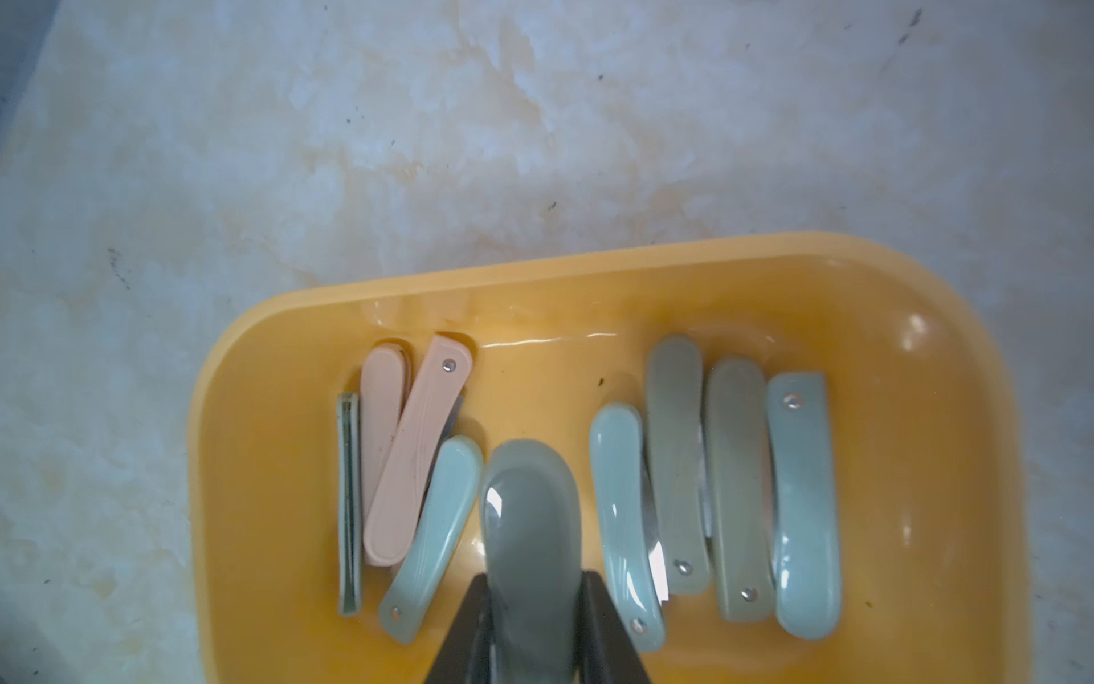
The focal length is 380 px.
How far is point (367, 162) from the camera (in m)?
0.193
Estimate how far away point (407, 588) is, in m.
0.171
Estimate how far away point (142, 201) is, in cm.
22.1
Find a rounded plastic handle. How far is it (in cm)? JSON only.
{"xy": [457, 468], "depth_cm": 16.7}
